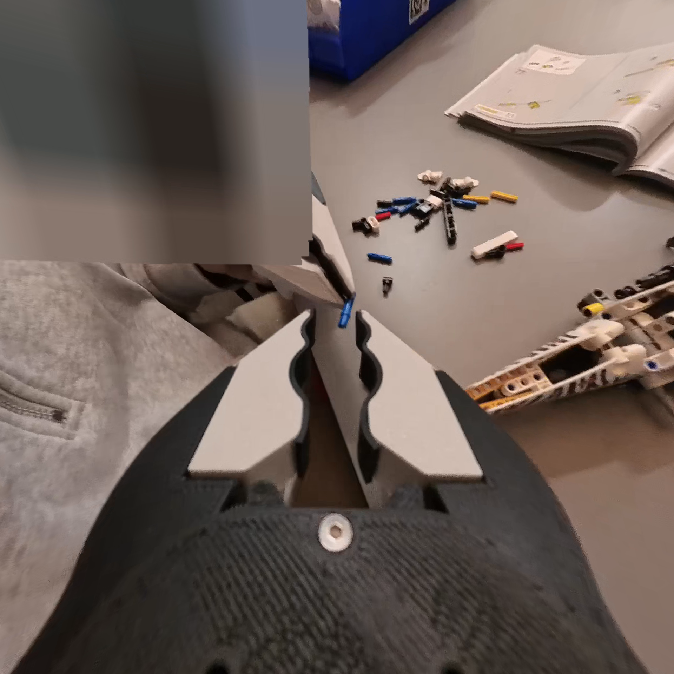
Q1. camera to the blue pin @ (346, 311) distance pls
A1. approximately 164 mm

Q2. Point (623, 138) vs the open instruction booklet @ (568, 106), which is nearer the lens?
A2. point (623, 138)

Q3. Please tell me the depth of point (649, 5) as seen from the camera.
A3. approximately 326 mm

